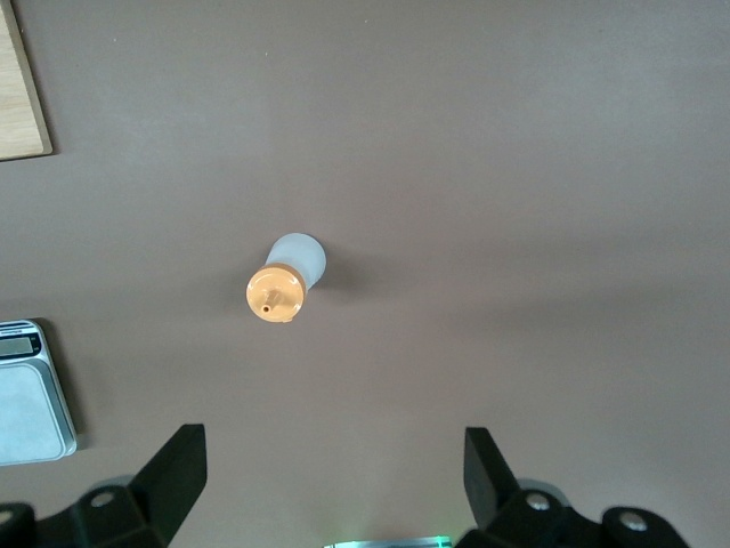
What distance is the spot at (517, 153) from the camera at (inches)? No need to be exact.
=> 21 in
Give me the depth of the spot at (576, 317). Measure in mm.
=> 572 mm
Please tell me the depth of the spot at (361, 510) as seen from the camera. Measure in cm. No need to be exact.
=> 65 cm
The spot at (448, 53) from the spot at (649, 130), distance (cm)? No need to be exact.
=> 25 cm
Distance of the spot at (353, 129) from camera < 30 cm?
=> no
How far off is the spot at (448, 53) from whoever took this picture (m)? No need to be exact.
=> 0.50 m
